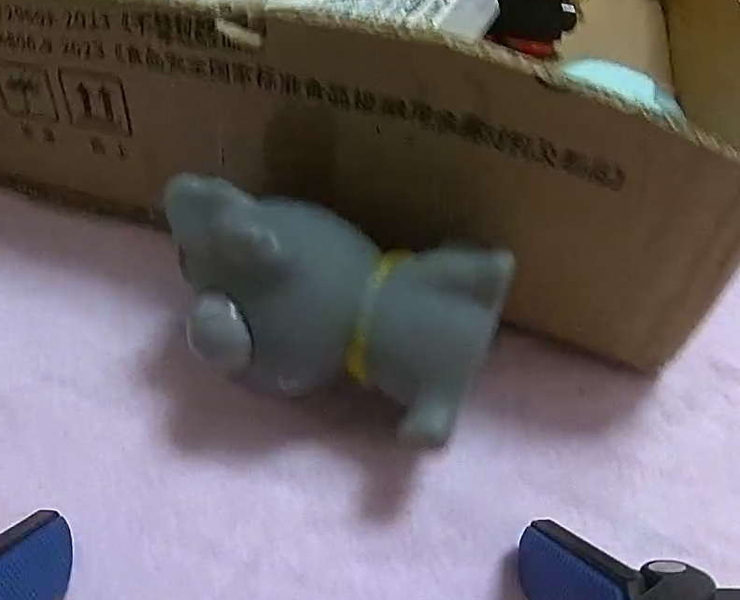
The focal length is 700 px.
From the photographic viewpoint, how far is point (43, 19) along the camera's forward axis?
0.147 metres

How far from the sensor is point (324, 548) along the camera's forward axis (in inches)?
5.78

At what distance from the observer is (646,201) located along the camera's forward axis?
0.138 metres

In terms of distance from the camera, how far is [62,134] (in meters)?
0.178

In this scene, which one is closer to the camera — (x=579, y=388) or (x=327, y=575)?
(x=327, y=575)

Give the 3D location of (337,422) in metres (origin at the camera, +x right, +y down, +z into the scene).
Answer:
(-0.008, 0.029, 0.166)

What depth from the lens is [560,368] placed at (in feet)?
0.597

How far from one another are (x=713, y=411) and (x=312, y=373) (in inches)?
4.59

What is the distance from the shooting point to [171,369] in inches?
6.70

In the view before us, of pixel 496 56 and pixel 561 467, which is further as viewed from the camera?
pixel 561 467

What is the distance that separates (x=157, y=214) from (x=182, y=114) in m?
0.040

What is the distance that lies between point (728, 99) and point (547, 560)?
0.453ft

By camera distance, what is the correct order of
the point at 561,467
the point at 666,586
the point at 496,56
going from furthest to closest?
1. the point at 561,467
2. the point at 496,56
3. the point at 666,586

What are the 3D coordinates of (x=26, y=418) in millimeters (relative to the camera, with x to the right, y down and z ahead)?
(-86, 29, 157)

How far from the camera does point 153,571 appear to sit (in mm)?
139

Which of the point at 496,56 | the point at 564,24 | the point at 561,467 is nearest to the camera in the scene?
the point at 496,56

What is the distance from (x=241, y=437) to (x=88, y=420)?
0.039 m

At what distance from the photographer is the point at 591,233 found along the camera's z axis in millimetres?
150

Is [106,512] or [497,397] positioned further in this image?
[497,397]

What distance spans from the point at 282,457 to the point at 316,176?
67 millimetres

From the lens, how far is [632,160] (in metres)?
0.132

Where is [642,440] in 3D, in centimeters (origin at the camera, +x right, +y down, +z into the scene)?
(7.3, 3.6, 17.1)

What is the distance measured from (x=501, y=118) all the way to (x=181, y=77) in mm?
73
